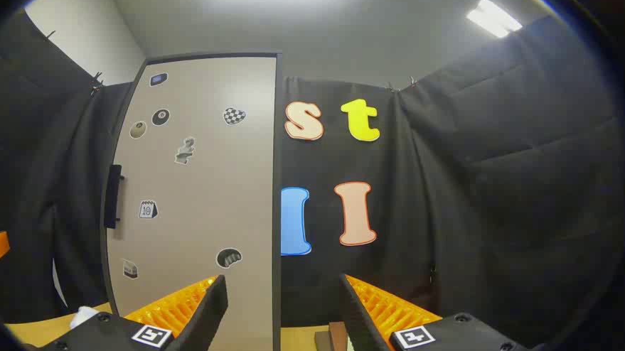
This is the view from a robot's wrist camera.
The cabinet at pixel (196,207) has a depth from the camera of 15in.
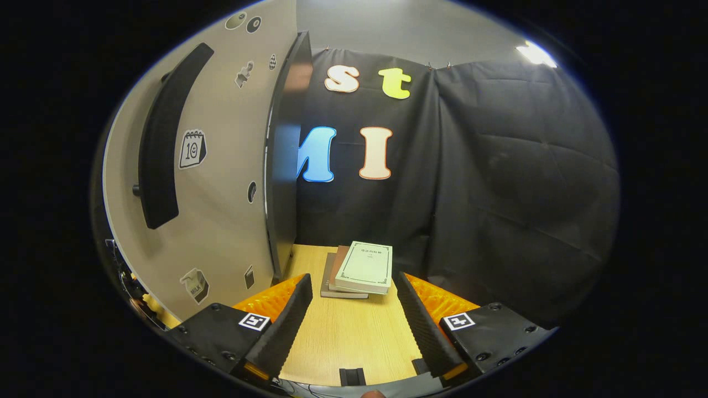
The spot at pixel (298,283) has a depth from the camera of 5in.
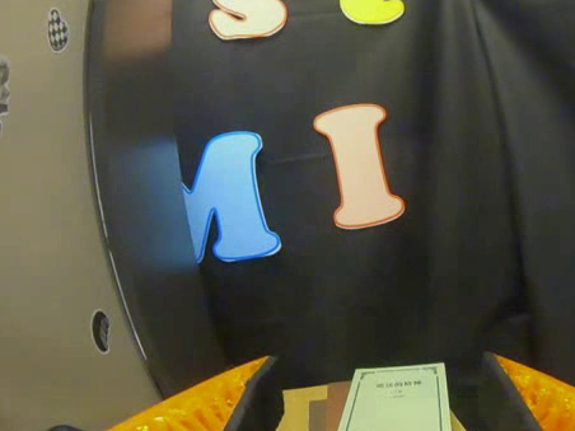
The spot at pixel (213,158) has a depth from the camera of 33in.
